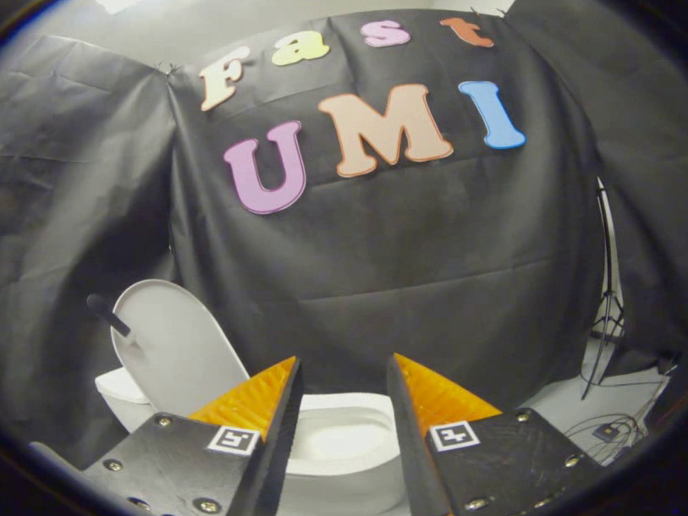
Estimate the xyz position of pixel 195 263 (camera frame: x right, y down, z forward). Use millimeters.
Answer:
(-502, 23, 848)

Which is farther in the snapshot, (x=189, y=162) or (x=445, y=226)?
(x=189, y=162)

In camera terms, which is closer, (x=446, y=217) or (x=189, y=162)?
(x=446, y=217)

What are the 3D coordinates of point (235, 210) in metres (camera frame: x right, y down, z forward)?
(-0.367, -0.184, 0.876)

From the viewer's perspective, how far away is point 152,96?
2.718ft

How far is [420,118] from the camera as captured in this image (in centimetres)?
72.7

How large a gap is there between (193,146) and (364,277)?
34.07 inches

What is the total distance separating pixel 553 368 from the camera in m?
0.70

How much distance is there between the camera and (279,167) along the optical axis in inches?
32.76

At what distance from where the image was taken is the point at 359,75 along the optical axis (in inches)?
29.80

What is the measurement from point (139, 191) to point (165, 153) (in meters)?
0.24

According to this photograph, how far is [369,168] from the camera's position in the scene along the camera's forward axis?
76.6 centimetres

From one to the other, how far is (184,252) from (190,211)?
0.571 ft

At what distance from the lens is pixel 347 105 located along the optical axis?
0.77 meters

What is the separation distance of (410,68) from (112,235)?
45.06 inches

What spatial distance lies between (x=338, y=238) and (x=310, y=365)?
1.568ft

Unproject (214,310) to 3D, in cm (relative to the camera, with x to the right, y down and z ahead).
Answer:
(-44.1, 20.8, 86.0)

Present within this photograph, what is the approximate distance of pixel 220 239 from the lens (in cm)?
88.6

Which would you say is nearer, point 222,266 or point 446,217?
point 446,217

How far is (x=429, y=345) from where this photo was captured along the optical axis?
75.6 centimetres

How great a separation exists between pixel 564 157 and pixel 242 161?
1.10 metres
